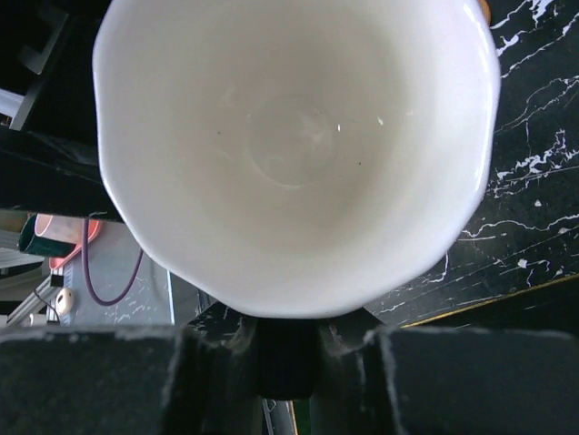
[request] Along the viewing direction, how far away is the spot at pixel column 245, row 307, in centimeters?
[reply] around 8.6 cm
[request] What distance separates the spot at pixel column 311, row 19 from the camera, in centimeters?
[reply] around 8.8 cm
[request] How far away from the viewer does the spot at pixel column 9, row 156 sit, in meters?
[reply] around 0.091 m
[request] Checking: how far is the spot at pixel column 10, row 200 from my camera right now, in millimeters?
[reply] around 95 mm
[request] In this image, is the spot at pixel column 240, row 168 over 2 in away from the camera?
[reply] yes
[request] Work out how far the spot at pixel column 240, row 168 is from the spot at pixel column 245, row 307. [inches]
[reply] around 1.5 in
